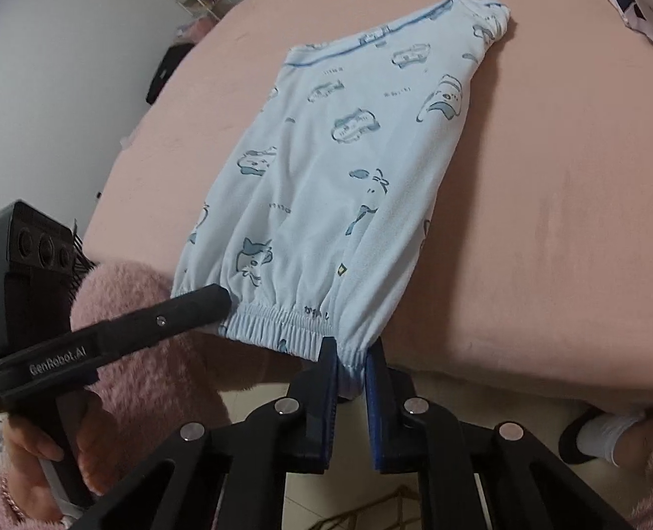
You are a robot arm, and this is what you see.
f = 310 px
closer: point (x=485, y=110) or point (x=324, y=84)	point (x=485, y=110)
point (x=582, y=283) depth value	12 cm
depth reading for point (x=485, y=103)	18 cm
estimated depth of point (x=534, y=347)	12 cm
measured depth of point (x=421, y=168)	15 cm
camera range to point (x=568, y=197)	13 cm
point-to-point distance point (x=485, y=110)–point (x=534, y=347)	16 cm
